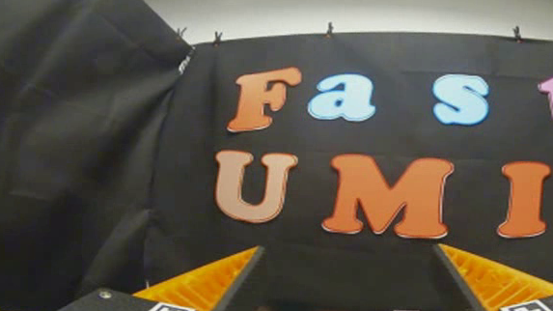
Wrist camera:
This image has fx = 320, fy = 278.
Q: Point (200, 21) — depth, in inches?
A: Approximately 99.4 in
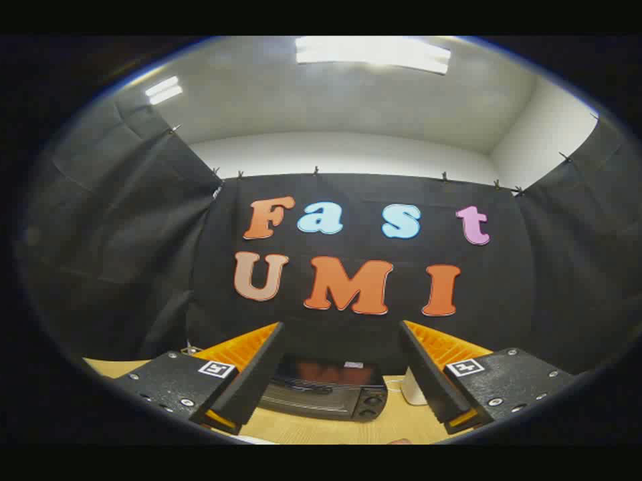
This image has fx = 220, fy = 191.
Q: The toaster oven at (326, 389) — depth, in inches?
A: Approximately 15.0 in
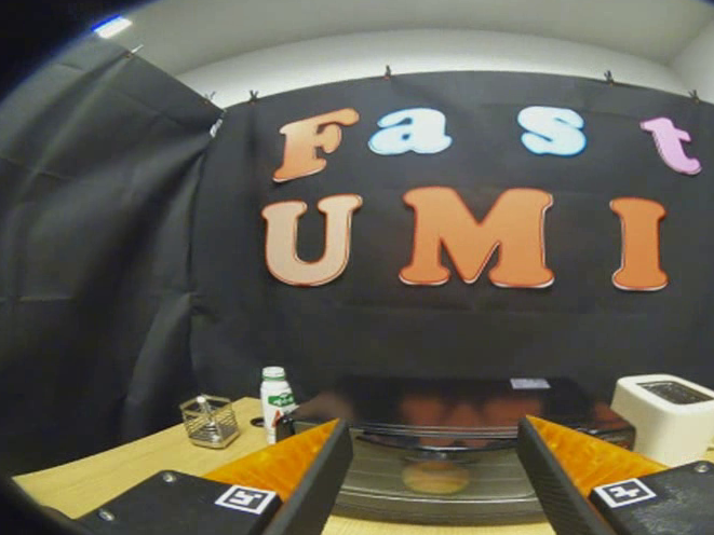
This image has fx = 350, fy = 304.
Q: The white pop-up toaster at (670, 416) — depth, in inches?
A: Approximately 11.1 in
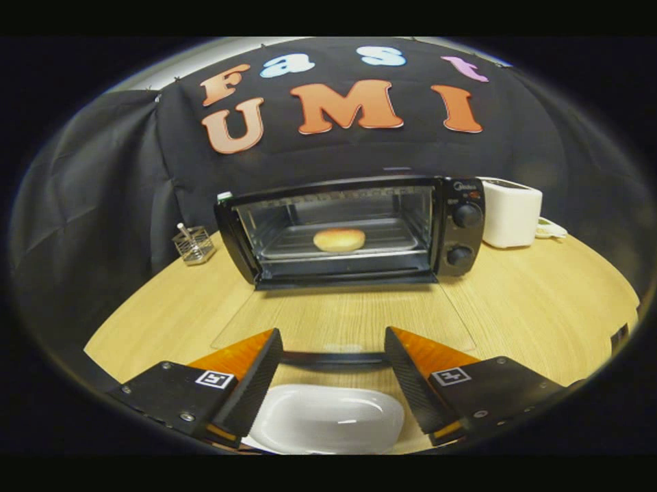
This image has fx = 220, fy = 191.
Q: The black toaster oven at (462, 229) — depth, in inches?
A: Approximately 9.8 in
